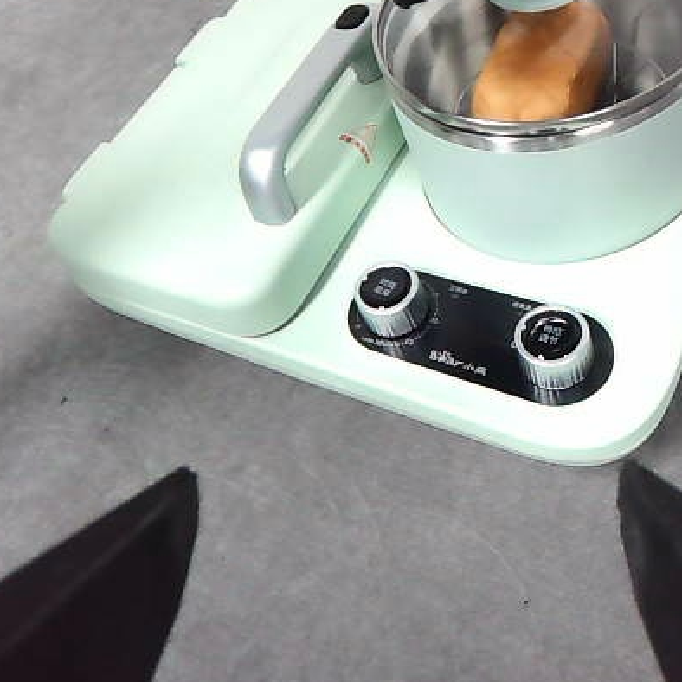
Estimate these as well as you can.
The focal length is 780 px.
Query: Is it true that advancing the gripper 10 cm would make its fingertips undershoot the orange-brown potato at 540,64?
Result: yes
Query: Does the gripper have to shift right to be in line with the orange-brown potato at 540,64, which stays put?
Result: yes
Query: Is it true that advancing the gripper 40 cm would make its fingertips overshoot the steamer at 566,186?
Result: yes
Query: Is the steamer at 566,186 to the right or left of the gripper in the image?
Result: right
